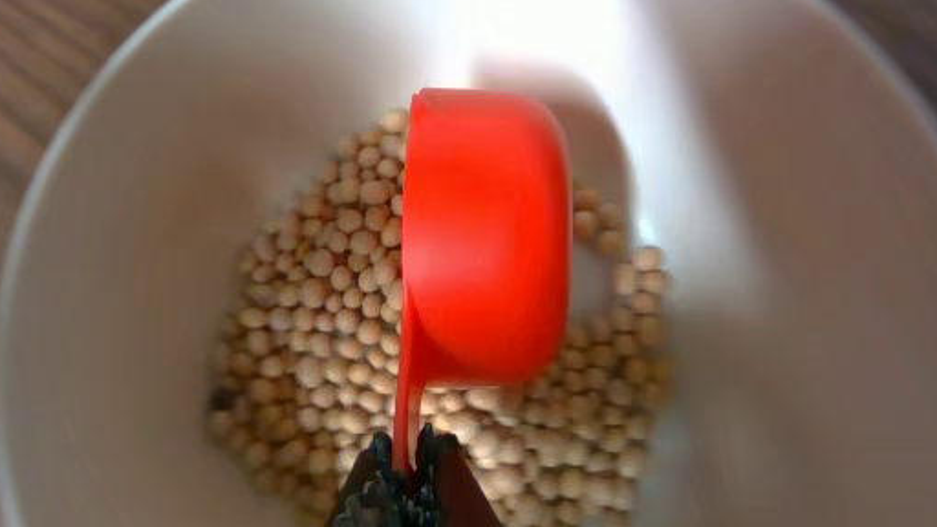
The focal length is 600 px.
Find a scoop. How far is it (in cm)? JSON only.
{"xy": [489, 191], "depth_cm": 10.0}
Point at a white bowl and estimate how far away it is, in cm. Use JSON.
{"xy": [773, 154], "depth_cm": 11.5}
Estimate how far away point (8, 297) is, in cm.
10.8
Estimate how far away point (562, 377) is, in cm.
14.9
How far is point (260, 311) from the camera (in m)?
0.16
